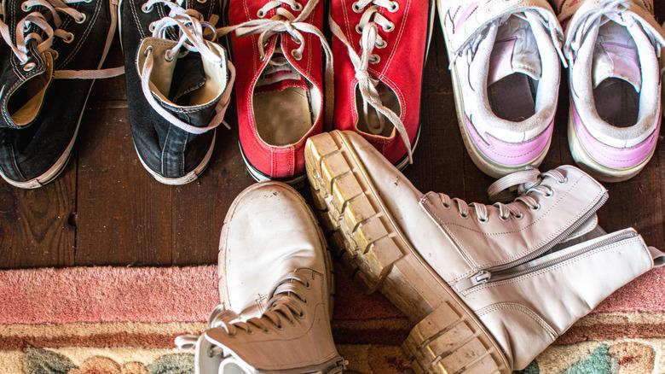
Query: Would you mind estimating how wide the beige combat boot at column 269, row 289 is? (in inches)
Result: Maybe 3.8in.
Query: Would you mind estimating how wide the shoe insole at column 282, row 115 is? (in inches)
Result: Maybe 2.2in.
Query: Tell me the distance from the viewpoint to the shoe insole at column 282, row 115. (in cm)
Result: Its depth is about 80.9cm.
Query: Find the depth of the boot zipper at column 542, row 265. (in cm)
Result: Roughly 75.8cm.
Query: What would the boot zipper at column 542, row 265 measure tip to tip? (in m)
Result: I'd guess 0.166m.
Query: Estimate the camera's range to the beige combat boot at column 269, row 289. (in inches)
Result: It's about 29.5in away.
